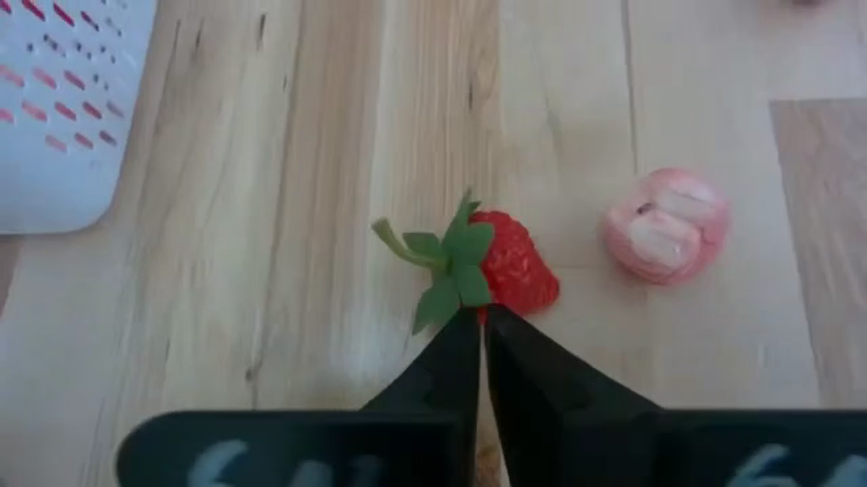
> In the camera image, does the pink ball @ <664, 226> fail to be on the gripper's right?
no
> To bring the pink ball @ <664, 226> into the middle of the view after focusing on the red strawberry @ <508, 263>, should I tell the operator to pan right or left?
right
